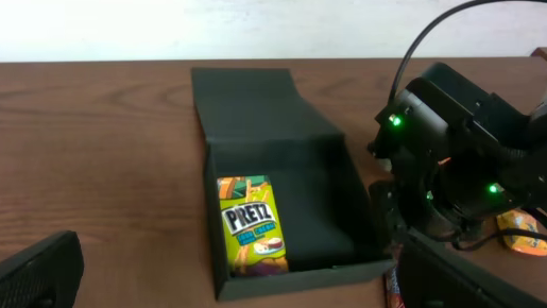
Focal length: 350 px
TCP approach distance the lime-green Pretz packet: 279 millimetres.
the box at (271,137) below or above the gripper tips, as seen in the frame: Above.
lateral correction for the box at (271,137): Right.
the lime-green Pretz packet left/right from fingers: Right by 20 millimetres.
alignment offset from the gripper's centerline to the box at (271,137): Right by 49 millimetres, down by 157 millimetres.
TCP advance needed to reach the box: 368 millimetres.
